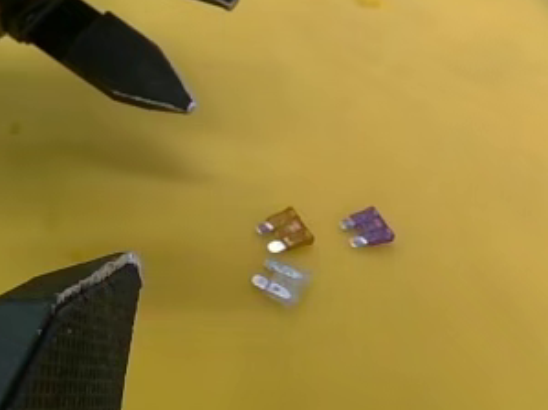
[request] Give the depth of the surface at x=389, y=220 relative to the camera.
[a] 315 mm
[b] 154 mm
[c] 644 mm
[reply] [a]
[request] How far away does the surface at x=308, y=200 sit from the point where this was shot?
[a] 1294 mm
[b] 310 mm
[c] 633 mm
[d] 2645 mm
[reply] [b]
[request] Of the surface at x=415, y=237 and the surface at x=44, y=222, which has the smaller depth?
[a] the surface at x=44, y=222
[b] the surface at x=415, y=237
[reply] [a]
[request] Could you estimate how far the surface at x=389, y=240 is from the camera?
[a] 557 mm
[b] 304 mm
[reply] [b]
[request] Which is the closer of the two, the surface at x=132, y=271 or the surface at x=277, y=235?
[a] the surface at x=132, y=271
[b] the surface at x=277, y=235
[reply] [a]
